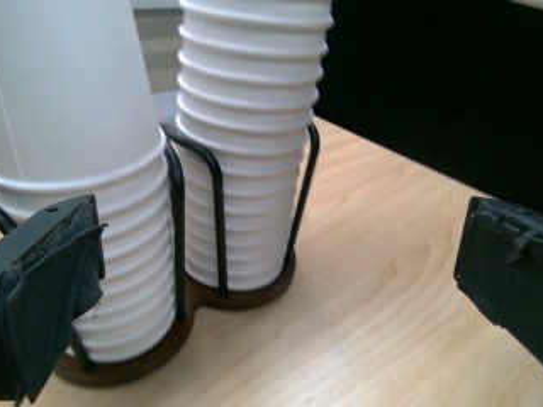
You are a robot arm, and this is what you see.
Which has the larger distance to the camera, the surface at (452, 90) or the surface at (87, 61)?
A: the surface at (87, 61) B: the surface at (452, 90)
B
Which has the larger distance to the camera, the surface at (187, 373) or the surface at (516, 134)?
A: the surface at (516, 134) B: the surface at (187, 373)
A
Which has the larger distance to the camera, the surface at (506, 41) or the surface at (391, 48)?
A: the surface at (506, 41) B: the surface at (391, 48)
B
Camera-to-surface at (433, 48) range?
A: 24.3 centimeters B: 66.3 centimeters C: 109.5 centimeters D: 40.2 centimeters
C
How distant is the surface at (87, 61) from the surface at (187, 373)?
A: 32.7 centimeters B: 19.0 centimeters C: 11.1 centimeters D: 56.0 centimeters
B
Estimate the real-world distance between the surface at (452, 90) and the surface at (433, 48).
A: 24.1 centimeters B: 13.4 centimeters C: 7.4 centimeters D: 4.1 centimeters
B
